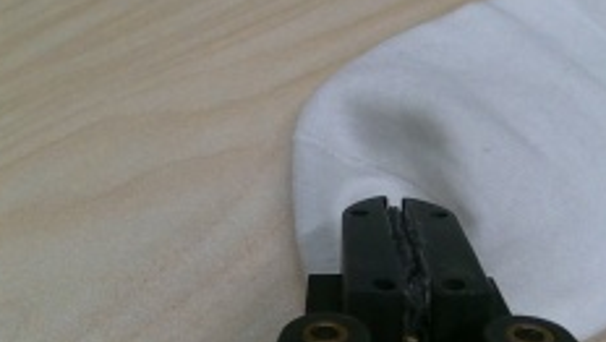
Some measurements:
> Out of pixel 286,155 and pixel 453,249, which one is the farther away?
Pixel 286,155.
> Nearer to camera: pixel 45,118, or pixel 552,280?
Pixel 552,280.
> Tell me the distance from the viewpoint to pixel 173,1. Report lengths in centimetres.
15.2 centimeters.
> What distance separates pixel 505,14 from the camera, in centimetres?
15.2 centimeters.
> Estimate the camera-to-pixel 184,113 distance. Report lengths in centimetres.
13.4 centimeters.
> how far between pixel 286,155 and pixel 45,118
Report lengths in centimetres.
5.5 centimeters.
